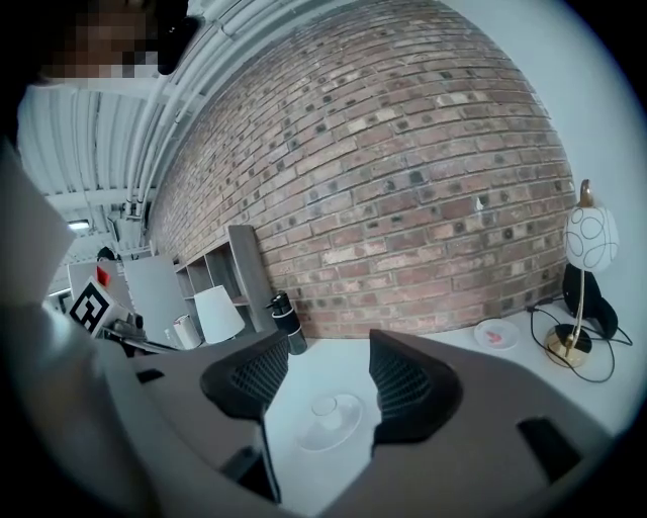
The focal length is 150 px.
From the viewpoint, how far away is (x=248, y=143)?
0.606 metres

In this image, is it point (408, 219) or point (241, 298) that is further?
point (241, 298)

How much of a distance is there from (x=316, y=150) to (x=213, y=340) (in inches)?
29.83

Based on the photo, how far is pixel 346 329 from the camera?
0.579m

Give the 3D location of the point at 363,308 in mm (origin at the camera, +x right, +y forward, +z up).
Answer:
(138, 533, -186)

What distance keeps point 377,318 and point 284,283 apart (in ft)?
1.345

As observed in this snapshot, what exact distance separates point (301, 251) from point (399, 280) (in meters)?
0.370

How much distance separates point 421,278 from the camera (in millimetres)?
437

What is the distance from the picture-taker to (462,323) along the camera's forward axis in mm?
396

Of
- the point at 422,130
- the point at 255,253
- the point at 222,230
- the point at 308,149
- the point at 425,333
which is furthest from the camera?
the point at 222,230

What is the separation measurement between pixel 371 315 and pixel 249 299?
483mm

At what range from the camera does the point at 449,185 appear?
0.352m

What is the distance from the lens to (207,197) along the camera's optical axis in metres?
0.810

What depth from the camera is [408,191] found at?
404 millimetres

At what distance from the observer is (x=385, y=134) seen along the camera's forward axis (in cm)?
39.0

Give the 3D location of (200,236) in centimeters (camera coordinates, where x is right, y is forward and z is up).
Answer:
(-90.1, 91.9, 15.0)

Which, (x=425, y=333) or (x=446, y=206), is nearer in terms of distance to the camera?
(x=446, y=206)
